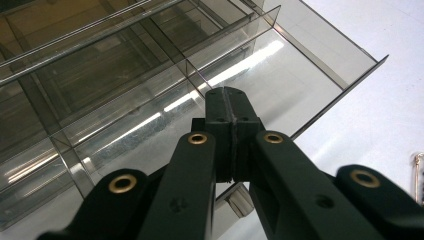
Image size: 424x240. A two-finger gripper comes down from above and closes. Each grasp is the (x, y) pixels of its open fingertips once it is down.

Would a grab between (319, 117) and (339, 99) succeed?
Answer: No

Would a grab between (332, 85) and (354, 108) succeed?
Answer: Yes

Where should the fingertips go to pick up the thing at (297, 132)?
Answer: [[316, 97], [342, 119]]

